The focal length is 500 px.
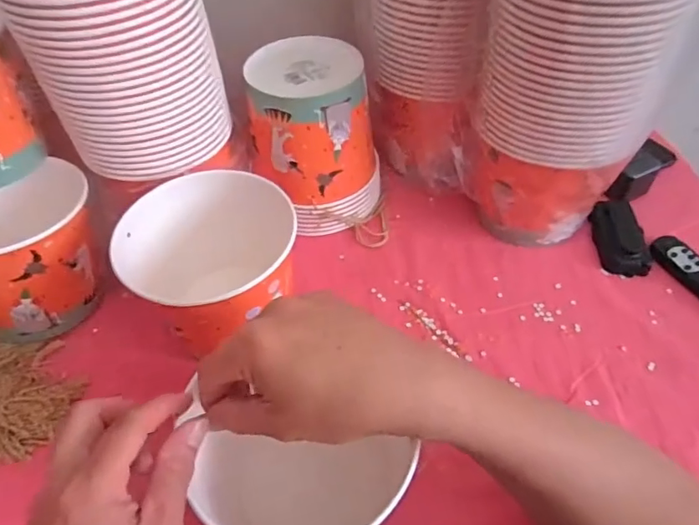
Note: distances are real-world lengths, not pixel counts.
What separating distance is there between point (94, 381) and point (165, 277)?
14.5 cm

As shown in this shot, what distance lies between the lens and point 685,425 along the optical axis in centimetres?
46.3

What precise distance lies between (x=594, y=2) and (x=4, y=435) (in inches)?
24.53

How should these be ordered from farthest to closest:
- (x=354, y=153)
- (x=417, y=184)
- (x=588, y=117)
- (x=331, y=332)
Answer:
1. (x=417, y=184)
2. (x=354, y=153)
3. (x=588, y=117)
4. (x=331, y=332)

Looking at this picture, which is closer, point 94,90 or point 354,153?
point 94,90

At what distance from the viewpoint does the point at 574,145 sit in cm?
46.3

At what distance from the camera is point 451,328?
1.763 ft

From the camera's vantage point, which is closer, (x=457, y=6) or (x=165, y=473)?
(x=165, y=473)

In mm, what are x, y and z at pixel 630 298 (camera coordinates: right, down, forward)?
(308, 39, 554)

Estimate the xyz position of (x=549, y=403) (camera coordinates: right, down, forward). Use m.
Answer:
(0.132, 0.093, 0.332)

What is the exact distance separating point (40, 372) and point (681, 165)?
2.598ft

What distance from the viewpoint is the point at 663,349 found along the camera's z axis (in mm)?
517

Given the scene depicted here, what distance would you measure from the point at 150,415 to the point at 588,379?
1.325 feet

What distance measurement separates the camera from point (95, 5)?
0.442m

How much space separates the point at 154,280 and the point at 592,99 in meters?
0.439

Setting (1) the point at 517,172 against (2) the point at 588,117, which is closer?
(2) the point at 588,117

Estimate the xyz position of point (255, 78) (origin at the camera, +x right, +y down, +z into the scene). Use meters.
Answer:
(-0.100, -0.196, 0.536)

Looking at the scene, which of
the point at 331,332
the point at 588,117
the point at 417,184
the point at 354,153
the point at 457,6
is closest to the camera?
the point at 331,332

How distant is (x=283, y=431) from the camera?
280mm

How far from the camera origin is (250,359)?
27.0 centimetres

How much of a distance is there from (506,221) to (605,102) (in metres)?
0.191

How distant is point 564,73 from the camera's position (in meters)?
0.434

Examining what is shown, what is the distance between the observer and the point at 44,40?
435 millimetres
